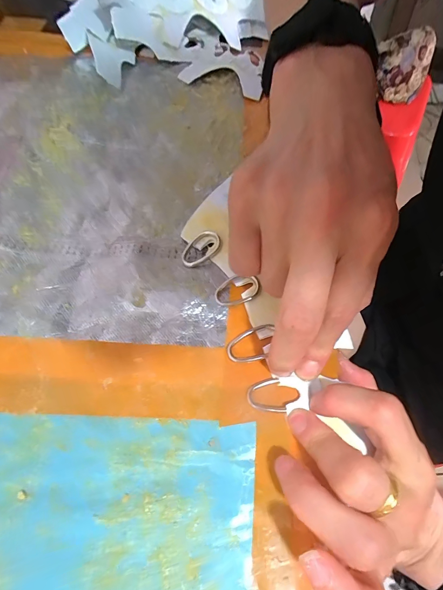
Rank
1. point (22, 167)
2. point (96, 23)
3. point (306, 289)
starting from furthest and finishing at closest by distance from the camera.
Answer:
point (96, 23), point (22, 167), point (306, 289)

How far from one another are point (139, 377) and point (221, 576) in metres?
0.105

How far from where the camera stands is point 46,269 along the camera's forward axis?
0.224m

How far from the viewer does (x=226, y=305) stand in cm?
19.9

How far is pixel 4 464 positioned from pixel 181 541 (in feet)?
0.315

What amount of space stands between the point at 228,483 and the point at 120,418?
0.067 m

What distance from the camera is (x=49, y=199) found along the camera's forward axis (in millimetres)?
258

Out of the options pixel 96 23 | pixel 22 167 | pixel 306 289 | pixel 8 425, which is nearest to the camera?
pixel 306 289

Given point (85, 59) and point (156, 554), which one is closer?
point (156, 554)

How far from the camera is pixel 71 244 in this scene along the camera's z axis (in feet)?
0.774

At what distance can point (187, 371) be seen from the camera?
180 mm

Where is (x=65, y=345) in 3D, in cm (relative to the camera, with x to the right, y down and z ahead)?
(-8.6, 3.1, 19.1)

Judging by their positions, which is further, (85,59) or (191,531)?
(85,59)

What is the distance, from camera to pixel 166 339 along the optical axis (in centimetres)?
19.2

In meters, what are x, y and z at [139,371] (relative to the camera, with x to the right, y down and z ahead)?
(-0.044, 0.045, 0.180)

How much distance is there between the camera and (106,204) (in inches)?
10.09

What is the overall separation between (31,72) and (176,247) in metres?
0.227

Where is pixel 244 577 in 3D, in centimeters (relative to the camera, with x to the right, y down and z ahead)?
(1.0, 12.6, 12.2)

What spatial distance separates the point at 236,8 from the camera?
14.26 inches

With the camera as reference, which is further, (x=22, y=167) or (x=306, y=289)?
(x=22, y=167)

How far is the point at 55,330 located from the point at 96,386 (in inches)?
1.72

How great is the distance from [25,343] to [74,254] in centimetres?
6.7

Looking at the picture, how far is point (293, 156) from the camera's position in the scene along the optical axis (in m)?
0.146
